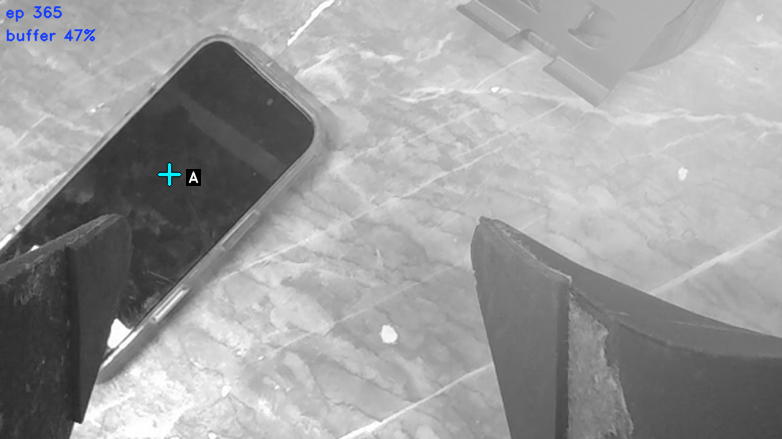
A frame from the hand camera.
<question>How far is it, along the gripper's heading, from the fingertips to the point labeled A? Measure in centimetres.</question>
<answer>Around 7.5cm to go.</answer>
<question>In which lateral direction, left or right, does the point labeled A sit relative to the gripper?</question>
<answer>My answer: left.</answer>
